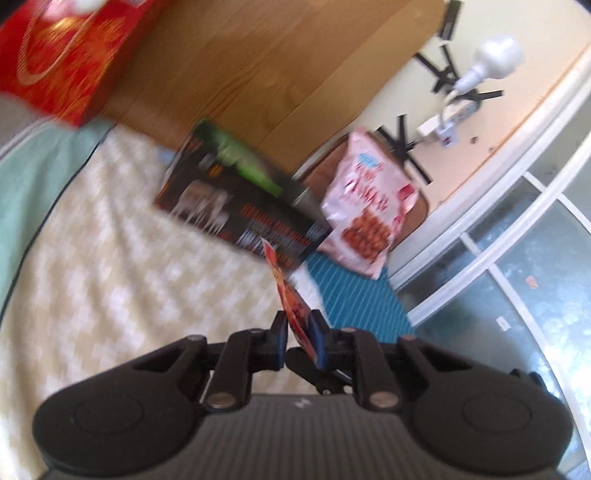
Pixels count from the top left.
* **lens-to-black open box located at 236,207 distance:** 27.4 cm
* **how much farther the wooden headboard located at 259,67 is than the spot at 135,205:** 10.6 cm
* **the pink snack bag located at 366,218 camera range:** 46.4 cm
* **the beige patterned blanket located at 111,266 distance from viewpoint:** 16.5 cm
* **distance camera to the spot at 112,68:** 20.4 cm
* **estimated depth of the spot at 530,201:** 53.4 cm
* **est. distance the beige patterned blanket located at 111,266 to the pink snack bag located at 366,218:** 39.5 cm
* **the spot at 230,457 camera range:** 4.1 cm
